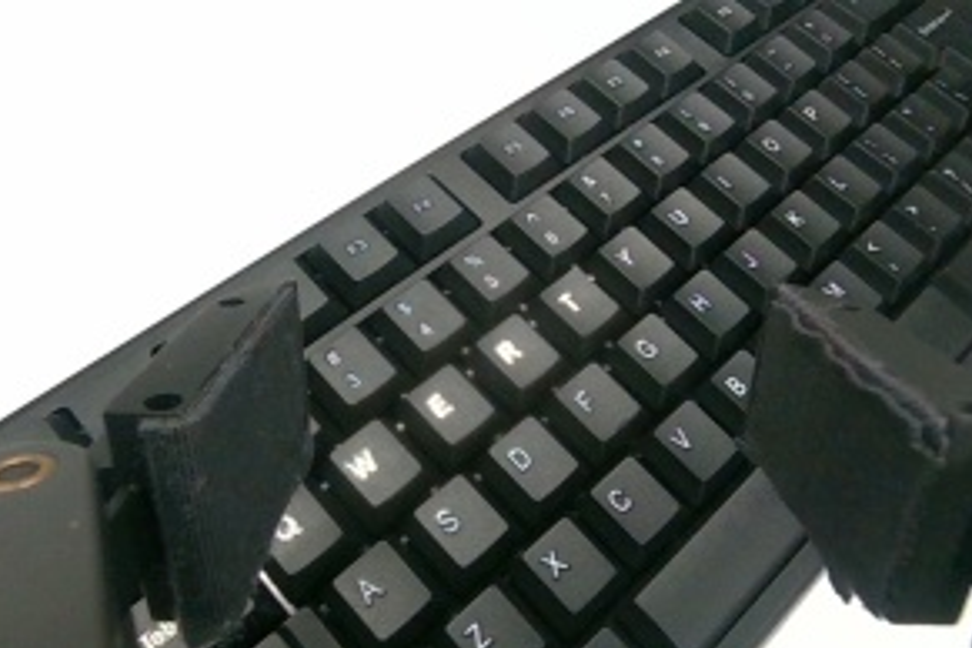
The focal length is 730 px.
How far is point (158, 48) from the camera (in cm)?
20.8
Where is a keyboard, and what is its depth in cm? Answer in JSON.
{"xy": [542, 562], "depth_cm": 13.3}
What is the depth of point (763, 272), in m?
0.166
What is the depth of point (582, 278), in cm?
16.0
